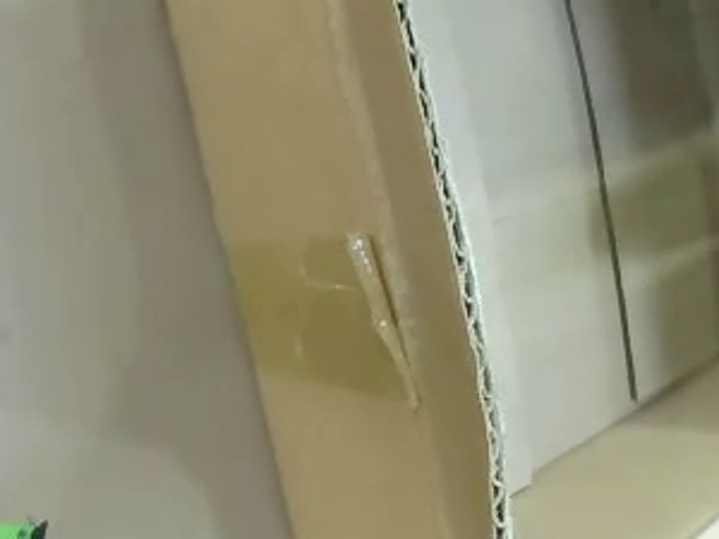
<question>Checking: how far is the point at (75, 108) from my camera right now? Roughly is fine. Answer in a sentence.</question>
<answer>The estimated depth of the point at (75, 108) from the camera is 11 inches.</answer>
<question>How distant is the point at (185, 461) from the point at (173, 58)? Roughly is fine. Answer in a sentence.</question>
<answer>The distance separating the point at (173, 58) and the point at (185, 461) is roughly 6 inches.</answer>
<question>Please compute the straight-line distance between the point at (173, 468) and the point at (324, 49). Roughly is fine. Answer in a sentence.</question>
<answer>The distance of the point at (173, 468) from the point at (324, 49) is about 6 inches.</answer>
